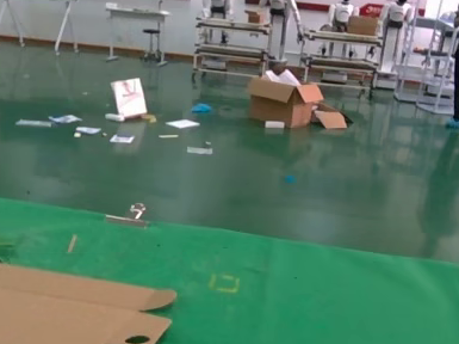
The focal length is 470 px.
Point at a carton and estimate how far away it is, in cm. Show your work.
Location: (275, 102)
Opposite edges: (250, 99), (313, 107)
Size in pixels = sqrt((313 - 250)^2 + (107 - 99)^2) = 64 px
True size: about 58.7 cm
Distance from the camera = focal length * true size / size in pixels = 470 * 58.7 / 64 = 431.1 cm
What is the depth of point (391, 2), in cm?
505.4
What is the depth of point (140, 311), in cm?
56.1
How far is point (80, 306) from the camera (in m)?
0.544
